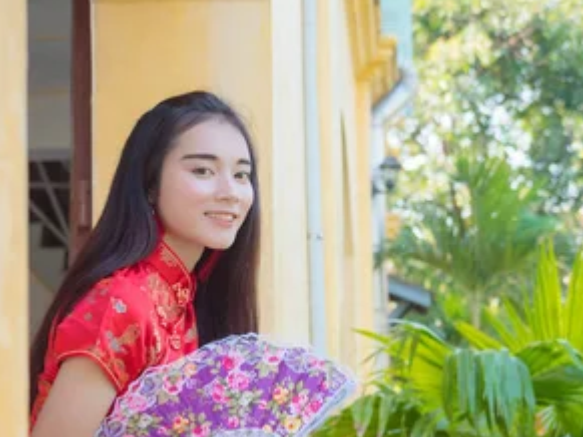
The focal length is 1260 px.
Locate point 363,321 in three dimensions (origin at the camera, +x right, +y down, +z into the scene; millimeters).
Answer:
(663, 948, 11517)

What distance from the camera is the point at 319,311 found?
5156 millimetres

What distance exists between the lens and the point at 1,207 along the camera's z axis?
1.37 meters

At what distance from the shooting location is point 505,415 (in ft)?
14.0

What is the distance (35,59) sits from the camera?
20.9 ft

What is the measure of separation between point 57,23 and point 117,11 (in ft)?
7.94

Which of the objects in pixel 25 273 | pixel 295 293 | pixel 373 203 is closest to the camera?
pixel 25 273

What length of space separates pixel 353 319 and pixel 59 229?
3192 millimetres

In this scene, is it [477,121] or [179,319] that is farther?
[477,121]

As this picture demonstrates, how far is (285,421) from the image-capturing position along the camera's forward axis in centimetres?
204

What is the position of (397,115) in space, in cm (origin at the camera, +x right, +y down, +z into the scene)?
(124, -120, 1477)

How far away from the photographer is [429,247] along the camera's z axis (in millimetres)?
10790

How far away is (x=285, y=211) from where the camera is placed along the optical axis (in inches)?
164

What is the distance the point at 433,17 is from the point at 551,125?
3.03 metres

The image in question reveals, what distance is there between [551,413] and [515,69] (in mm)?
18334

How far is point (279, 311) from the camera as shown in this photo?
3844 millimetres

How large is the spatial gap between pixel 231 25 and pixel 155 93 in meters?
0.31

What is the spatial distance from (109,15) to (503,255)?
22.4 ft

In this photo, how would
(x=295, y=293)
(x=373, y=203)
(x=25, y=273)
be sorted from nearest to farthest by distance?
(x=25, y=273)
(x=295, y=293)
(x=373, y=203)

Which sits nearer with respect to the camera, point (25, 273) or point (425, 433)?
point (25, 273)

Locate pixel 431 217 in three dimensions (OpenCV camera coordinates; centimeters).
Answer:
(120, -1, 1075)

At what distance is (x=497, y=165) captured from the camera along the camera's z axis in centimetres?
965
